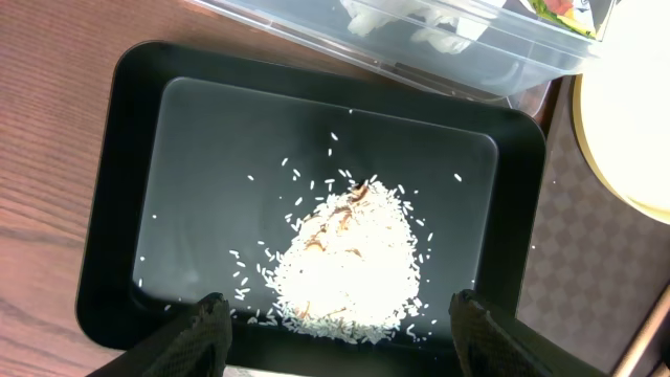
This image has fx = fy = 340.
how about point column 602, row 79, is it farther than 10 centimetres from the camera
yes
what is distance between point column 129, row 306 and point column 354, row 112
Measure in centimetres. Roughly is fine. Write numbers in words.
twenty-one centimetres
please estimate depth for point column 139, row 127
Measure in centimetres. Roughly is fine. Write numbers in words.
twenty-two centimetres
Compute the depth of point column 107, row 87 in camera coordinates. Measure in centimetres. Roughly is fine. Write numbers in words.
twenty-four centimetres
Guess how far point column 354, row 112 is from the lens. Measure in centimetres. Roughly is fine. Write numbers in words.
twenty-five centimetres
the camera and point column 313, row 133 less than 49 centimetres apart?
yes
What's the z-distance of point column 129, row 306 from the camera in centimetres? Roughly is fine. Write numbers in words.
twenty-four centimetres
